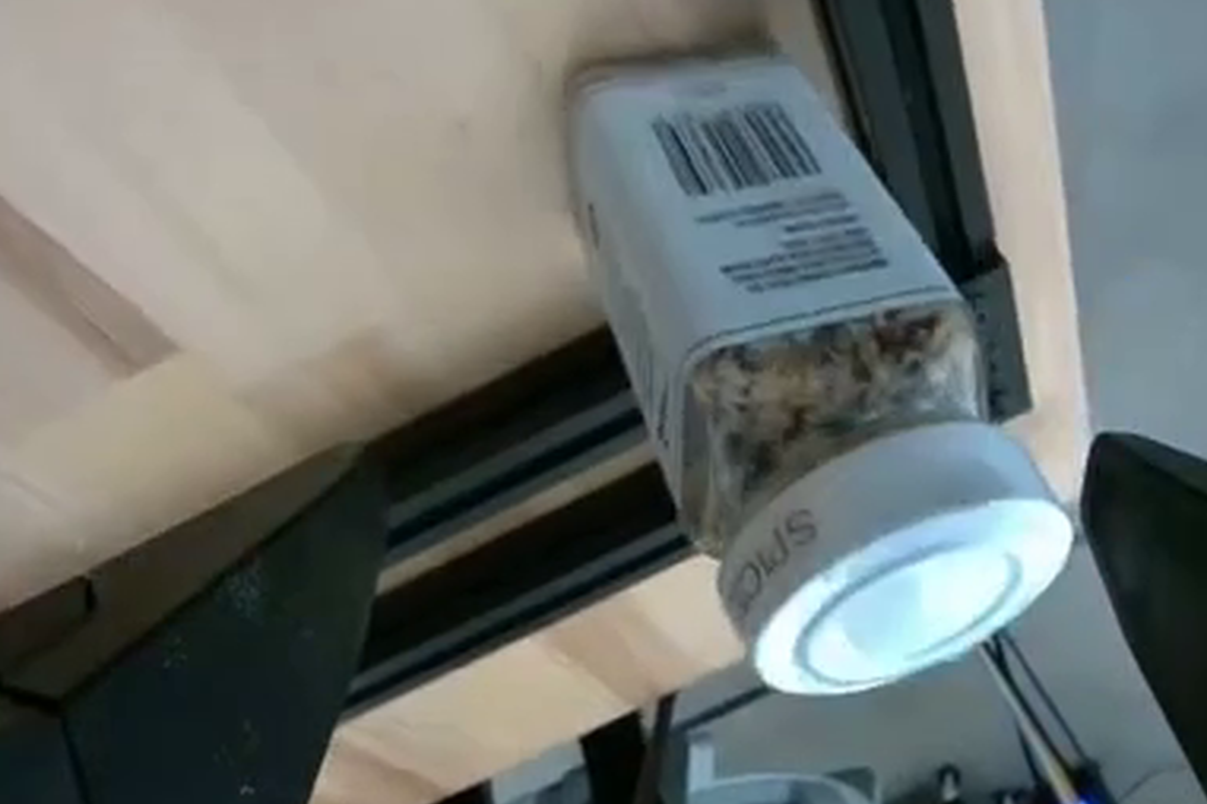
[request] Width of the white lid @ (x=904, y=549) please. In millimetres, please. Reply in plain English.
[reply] To fit around the white lid @ (x=904, y=549), the fingers should spread 42 mm.
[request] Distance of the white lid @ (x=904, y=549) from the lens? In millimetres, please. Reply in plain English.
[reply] The z-distance from the camera to the white lid @ (x=904, y=549) is 129 mm.
